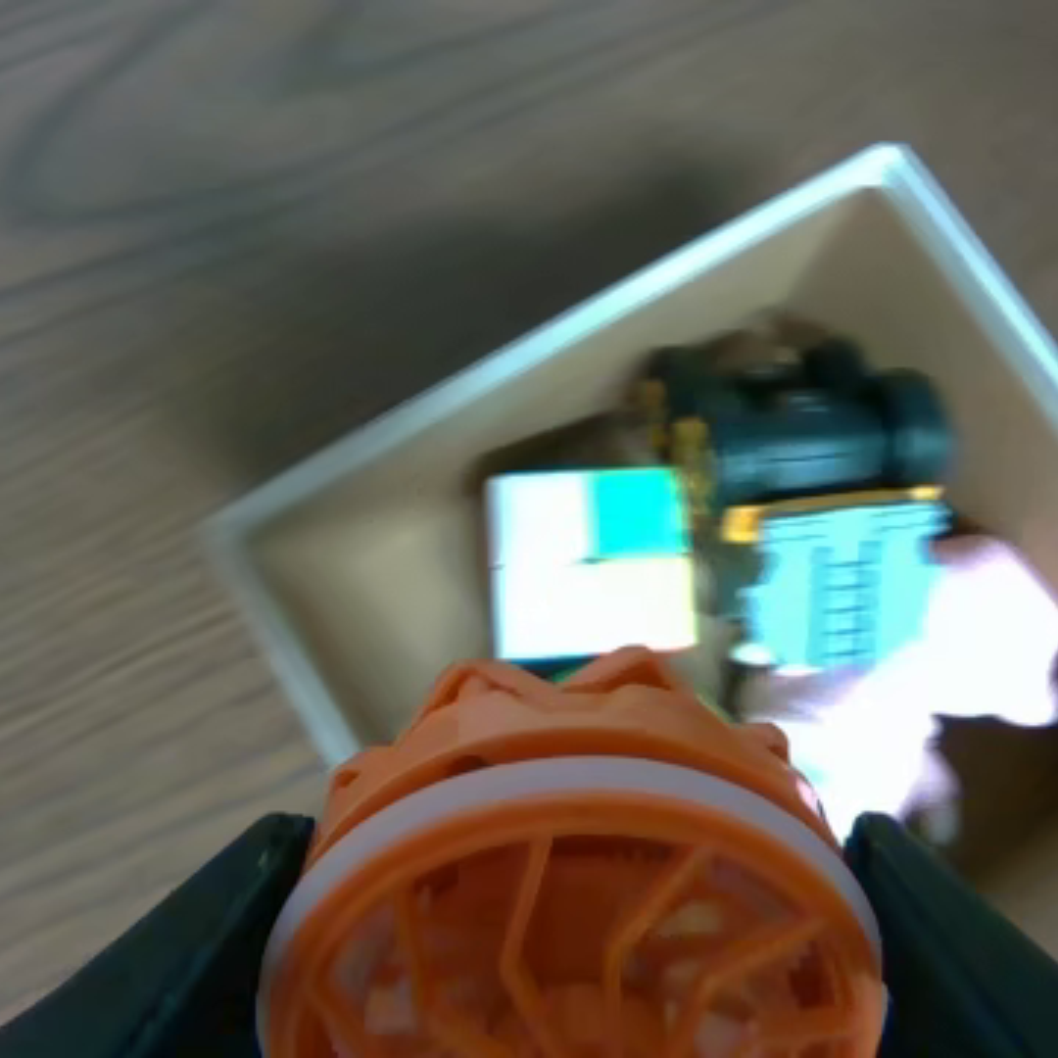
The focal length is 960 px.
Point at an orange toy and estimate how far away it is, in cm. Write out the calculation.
Position in the image: (574, 897)
Edge pixels: (310, 853), (839, 853)
Span in the image = 839 − 310 = 529 px
Real span ≈ 4.2 cm
Depth = focal length × real span ÷ span in the image = 960 × 4.2 ÷ 529 = 7.6 cm
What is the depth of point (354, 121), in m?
0.33
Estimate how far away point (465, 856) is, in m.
0.07
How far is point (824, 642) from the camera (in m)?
0.23
